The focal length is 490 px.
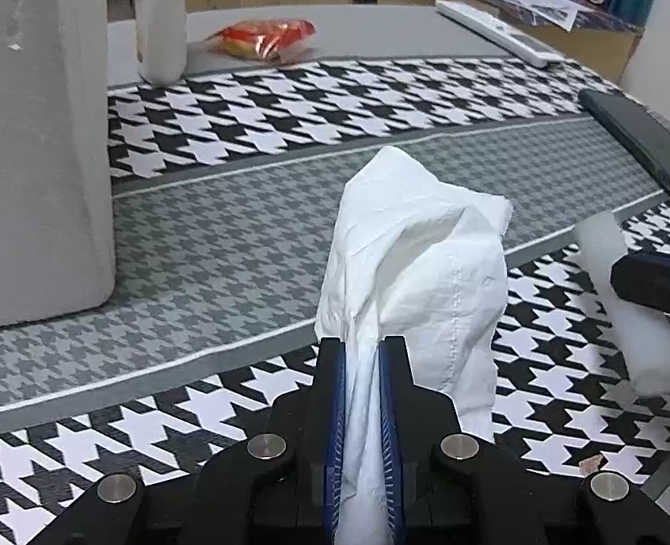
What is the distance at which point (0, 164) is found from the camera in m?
0.117

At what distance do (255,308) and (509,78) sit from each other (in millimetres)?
357

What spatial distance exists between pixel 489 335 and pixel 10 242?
6.39 inches

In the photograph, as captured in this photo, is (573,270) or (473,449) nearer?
(473,449)

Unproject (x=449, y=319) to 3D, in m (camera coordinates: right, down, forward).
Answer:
(0.034, 0.014, 0.144)

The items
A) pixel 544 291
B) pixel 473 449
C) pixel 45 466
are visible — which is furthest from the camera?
pixel 544 291

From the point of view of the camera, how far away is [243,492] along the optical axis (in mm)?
72

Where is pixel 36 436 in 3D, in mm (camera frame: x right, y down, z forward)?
(-101, 58, 136)

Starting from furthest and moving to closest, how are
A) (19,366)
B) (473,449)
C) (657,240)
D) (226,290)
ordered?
(657,240)
(226,290)
(19,366)
(473,449)

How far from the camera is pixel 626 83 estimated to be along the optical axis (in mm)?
1019

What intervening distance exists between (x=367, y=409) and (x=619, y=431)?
123 mm

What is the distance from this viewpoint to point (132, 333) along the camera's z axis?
0.173 m

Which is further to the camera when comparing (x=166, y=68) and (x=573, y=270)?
(x=166, y=68)

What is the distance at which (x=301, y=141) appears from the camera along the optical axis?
281mm

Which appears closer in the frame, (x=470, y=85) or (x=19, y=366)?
(x=19, y=366)

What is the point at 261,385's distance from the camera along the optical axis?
6.57 inches

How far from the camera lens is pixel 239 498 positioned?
71 mm

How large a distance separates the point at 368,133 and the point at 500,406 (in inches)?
7.57

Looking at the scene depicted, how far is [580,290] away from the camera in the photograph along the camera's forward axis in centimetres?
22.1

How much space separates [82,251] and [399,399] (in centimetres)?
12.0

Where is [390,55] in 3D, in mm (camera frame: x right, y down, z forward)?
(49, -194, 406)

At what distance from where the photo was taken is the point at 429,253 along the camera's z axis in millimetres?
150

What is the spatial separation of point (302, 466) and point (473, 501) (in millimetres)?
30
